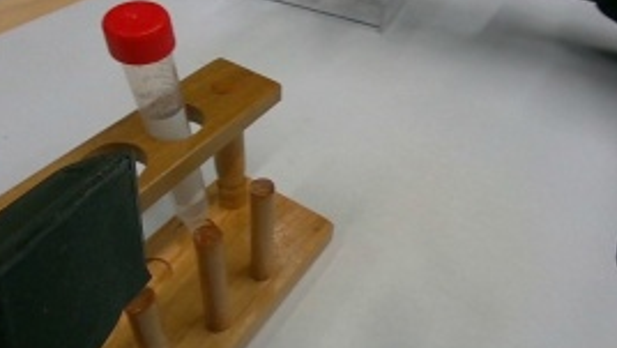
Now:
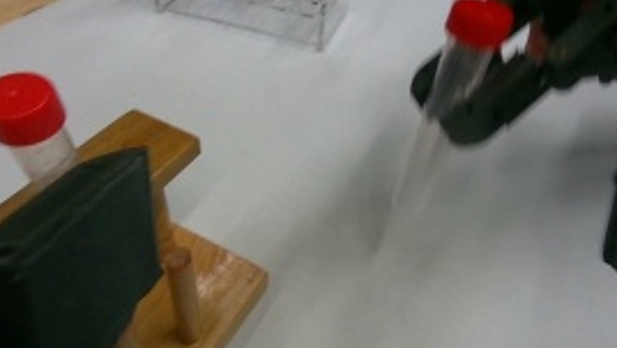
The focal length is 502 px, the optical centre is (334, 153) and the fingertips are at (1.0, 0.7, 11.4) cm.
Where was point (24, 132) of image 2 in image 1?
[141, 51]
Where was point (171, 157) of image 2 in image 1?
[256, 99]
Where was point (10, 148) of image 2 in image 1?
[126, 68]
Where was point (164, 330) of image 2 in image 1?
[238, 266]
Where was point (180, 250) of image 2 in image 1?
[264, 180]
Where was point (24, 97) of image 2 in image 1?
[143, 20]
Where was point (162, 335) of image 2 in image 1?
[235, 271]
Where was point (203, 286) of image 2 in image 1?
[274, 230]
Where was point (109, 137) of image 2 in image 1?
[199, 78]
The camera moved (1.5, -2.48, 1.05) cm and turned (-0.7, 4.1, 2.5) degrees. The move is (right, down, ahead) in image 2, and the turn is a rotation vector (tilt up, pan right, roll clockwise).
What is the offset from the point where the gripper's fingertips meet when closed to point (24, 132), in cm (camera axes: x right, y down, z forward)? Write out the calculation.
In image 1: (141, 51)
Lens distortion: small
With the camera's turn undone = (141, 51) rotated by (0.7, -4.1, -2.5) degrees = (93, 51)
Disparity in y = 51 - 132 = -81 px
Pixels from centre = 51 - 153 = -102 px
Depth = (focal length · move down - pixels from centre · move ahead) / disparity = (502 · (-2.48) - (-102) · 1.05) / (-81) = (-1244.96 - (-107.1)) / (-81) = -1137.86 / (-81) = 14.0 cm
Right of the camera = (x - centre x) · depth / focal length = (24 - 334) · 14.0 / 502 = -8.6 cm
Down from the camera = (y - centre y) · depth / focal length = (132 - 153) · 14.0 / 502 = -0.6 cm
Offset = (right, down, depth) - fingertips = (-8.6, -0.6, 14.0) - (1.0, 0.7, 11.4) = (-9.6, -1.3, 2.6) cm
Between the fingers? no
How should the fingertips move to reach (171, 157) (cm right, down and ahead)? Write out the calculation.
In image 1: (256, 99)
Lens distortion: small
With the camera's turn undone = (256, 99) rotated by (0.7, -4.1, -2.5) degrees = (216, 96)
Disparity in y = 96 - 157 = -61 px
Pixels from centre = 96 - 153 = -57 px
Depth = (focal length · move down - pixels from centre · move ahead) / disparity = (502 · (-2.48) - (-57) · 1.05) / (-61) = (-1244.96 - (-59.85)) / (-61) = -1185.11 / (-61) = 19.4 cm
Right of the camera = (x - centre x) · depth / focal length = (171 - 334) · 19.4 / 502 = -6.3 cm
Down from the camera = (y - centre y) · depth / focal length = (157 - 153) · 19.4 / 502 = 0.2 cm
Offset = (right, down, depth) - fingertips = (-6.3, 0.2, 19.4) - (1.0, 0.7, 11.4) = (-7.3, -0.5, 8.0) cm
Between the fingers? no
